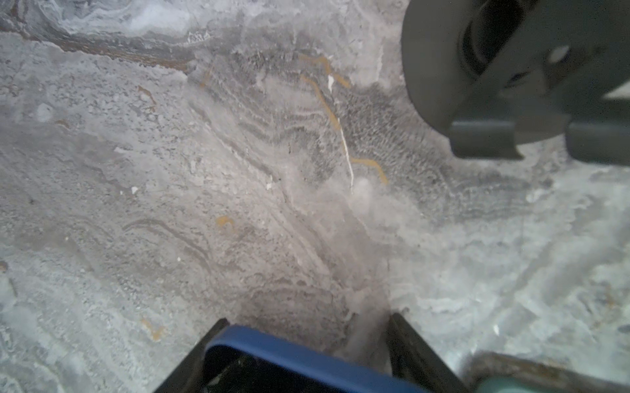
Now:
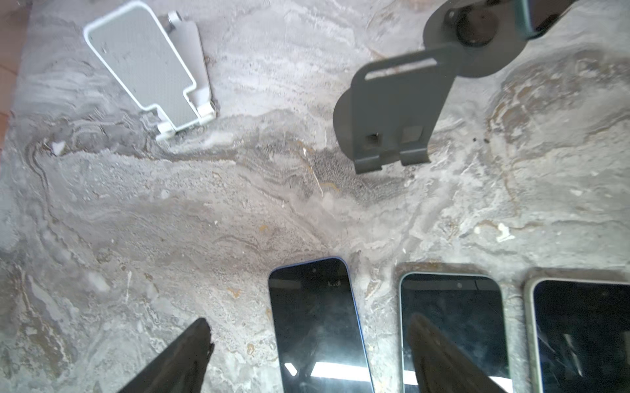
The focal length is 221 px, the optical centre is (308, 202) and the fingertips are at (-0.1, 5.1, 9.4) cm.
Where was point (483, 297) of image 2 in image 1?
out of view
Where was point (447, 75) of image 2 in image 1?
out of view
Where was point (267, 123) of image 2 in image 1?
[263, 6]
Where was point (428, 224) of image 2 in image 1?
[558, 288]
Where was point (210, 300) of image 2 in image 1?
[108, 333]
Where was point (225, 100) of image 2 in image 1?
out of view
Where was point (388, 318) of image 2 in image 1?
out of view
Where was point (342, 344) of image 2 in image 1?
out of view
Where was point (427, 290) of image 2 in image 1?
out of view
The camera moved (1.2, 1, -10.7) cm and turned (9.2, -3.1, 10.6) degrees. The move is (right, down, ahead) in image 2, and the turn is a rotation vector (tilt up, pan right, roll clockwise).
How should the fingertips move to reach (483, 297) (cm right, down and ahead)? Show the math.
Match in image 1: out of view, so can't triangulate
Estimated depth ≈ 16.2 cm
Right of the camera ≈ 12.9 cm
Down from the camera ≈ 6.5 cm
Offset = (right, down, depth) - fingertips = (12.9, 6.5, 16.2) - (-0.1, 5.1, 9.4) = (13.0, 1.4, 6.8) cm
Between the fingers? no
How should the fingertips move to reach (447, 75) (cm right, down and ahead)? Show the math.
Match in image 1: out of view, so can't triangulate
Estimated depth ≈ 11.2 cm
Right of the camera ≈ 7.1 cm
Down from the camera ≈ -6.1 cm
Offset = (right, down, depth) - fingertips = (7.1, -6.1, 11.2) - (-0.1, 5.1, 9.4) = (7.2, -11.2, 1.8) cm
Between the fingers? no
